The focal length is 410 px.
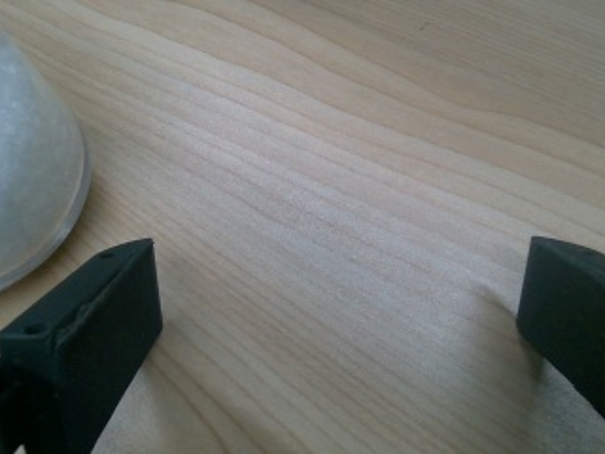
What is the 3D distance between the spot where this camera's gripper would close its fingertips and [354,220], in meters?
0.040

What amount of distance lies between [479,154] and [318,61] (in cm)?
8.3

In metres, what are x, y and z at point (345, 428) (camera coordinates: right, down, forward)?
(0.012, 0.057, 0.117)

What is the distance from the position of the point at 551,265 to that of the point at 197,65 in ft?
0.543

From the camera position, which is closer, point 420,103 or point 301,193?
point 301,193

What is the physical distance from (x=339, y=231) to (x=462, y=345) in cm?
5.4

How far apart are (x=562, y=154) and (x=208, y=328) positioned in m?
0.152

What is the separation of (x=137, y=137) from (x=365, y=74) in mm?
104

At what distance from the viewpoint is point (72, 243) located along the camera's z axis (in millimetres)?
145

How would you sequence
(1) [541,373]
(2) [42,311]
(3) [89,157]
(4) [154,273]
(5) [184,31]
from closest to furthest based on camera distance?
1. (2) [42,311]
2. (4) [154,273]
3. (1) [541,373]
4. (3) [89,157]
5. (5) [184,31]

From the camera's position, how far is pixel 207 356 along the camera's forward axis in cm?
12.6

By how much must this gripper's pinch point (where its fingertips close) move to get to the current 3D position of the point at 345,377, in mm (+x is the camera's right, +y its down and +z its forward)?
(5, 39, 11)

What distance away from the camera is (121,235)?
146 mm

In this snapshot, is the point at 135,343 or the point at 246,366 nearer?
the point at 135,343

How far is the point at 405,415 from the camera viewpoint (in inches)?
4.68

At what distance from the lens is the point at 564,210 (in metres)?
0.153

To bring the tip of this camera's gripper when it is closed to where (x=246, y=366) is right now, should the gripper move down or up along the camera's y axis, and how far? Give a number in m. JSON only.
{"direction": "down", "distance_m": 0.036}

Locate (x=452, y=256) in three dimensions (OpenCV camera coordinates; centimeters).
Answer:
(5.2, 1.0, 14.3)

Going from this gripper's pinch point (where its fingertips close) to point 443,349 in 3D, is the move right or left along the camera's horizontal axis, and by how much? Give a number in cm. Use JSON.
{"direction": "right", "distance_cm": 3.6}

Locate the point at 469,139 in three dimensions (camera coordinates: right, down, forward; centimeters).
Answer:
(6.9, -3.6, 16.9)

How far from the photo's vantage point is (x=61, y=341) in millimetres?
61

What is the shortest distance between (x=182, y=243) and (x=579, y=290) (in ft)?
0.382

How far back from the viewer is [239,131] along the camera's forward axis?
170mm

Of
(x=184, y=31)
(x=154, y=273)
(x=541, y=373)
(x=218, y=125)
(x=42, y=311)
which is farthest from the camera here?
(x=184, y=31)

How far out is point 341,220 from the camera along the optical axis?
0.150 meters

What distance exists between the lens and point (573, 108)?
0.177m

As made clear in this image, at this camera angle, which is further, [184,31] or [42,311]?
[184,31]
